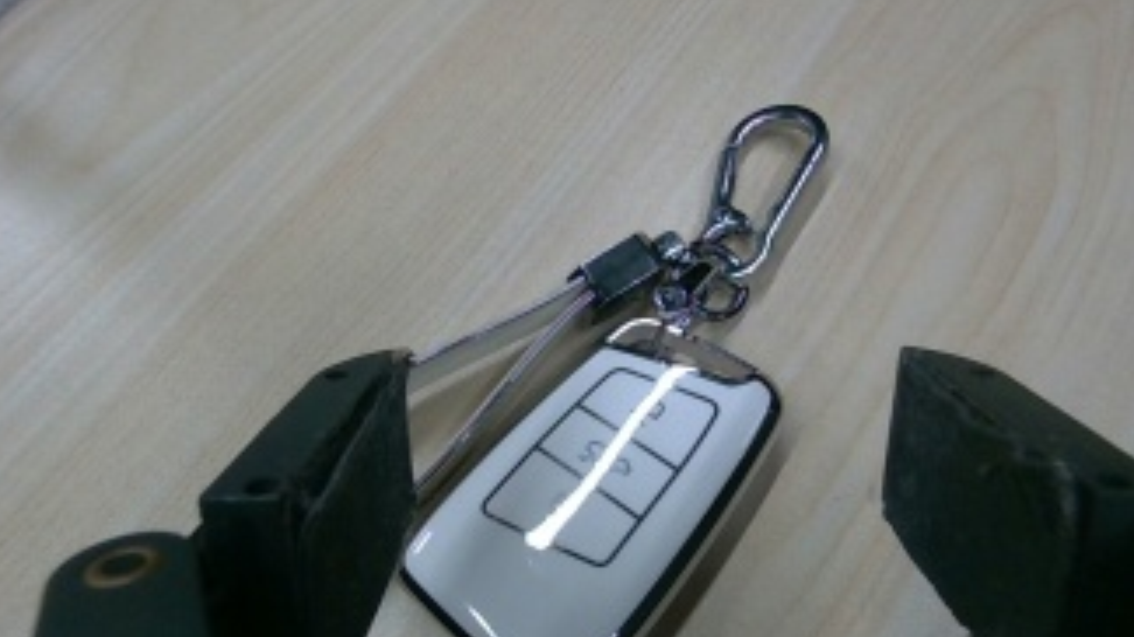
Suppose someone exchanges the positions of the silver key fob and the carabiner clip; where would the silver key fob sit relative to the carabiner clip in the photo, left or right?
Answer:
right
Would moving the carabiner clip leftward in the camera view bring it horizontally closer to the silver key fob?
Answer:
yes
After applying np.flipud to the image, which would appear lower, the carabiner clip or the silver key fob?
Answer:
the carabiner clip
